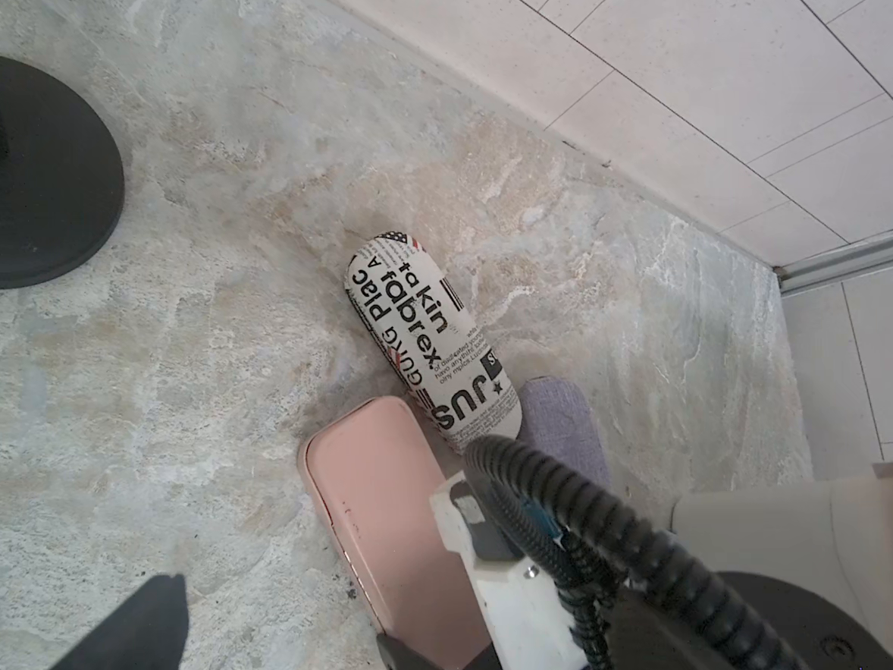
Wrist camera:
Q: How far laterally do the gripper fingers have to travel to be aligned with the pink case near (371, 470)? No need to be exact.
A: left 2cm
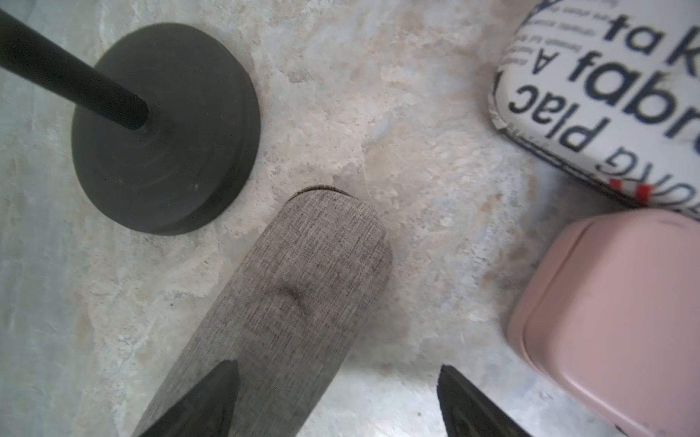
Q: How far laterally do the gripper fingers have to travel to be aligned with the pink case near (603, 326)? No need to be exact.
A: right 9cm
